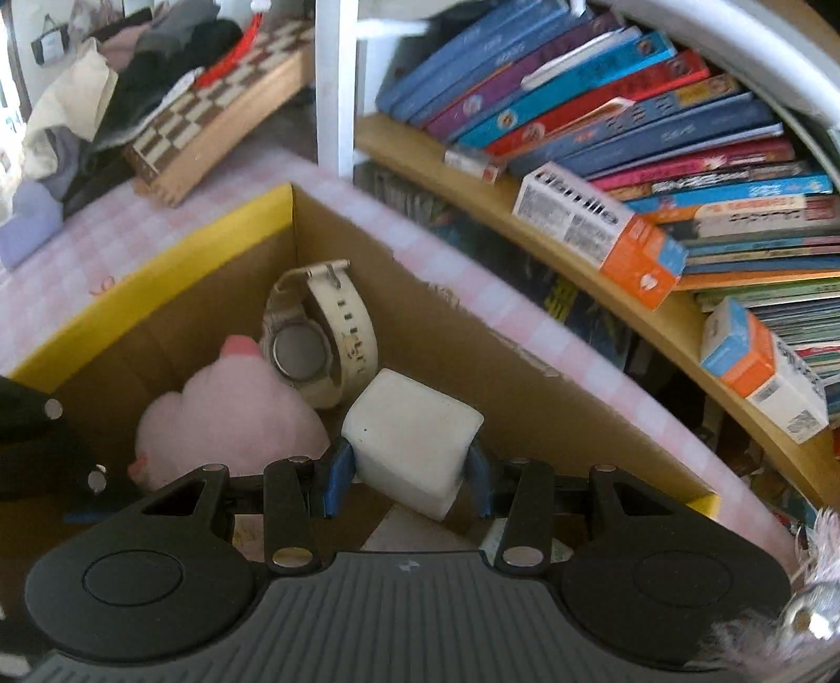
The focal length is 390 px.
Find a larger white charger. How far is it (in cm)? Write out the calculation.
Location: (409, 435)
Endpoints: (347, 413), (463, 468)
Apparent size = sqrt((463 - 347)**2 + (468 - 413)**2) = 128 px
Actual size ~ 4.6 cm
Depth = focal length * actual size / apparent size = 390 * 4.6 / 128 = 14.0 cm
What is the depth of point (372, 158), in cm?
39.4
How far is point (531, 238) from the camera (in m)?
0.29
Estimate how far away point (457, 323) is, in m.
0.15
